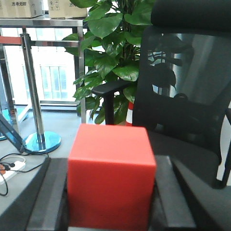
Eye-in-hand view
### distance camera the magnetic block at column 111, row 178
It's 8.4 cm away.

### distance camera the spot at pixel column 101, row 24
It's 129.5 cm away.

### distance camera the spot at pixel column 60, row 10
It's 155.8 cm away.

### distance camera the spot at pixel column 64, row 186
It's 10.4 cm away.

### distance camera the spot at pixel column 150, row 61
It's 118.1 cm away.

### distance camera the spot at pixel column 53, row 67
It's 233.7 cm away.

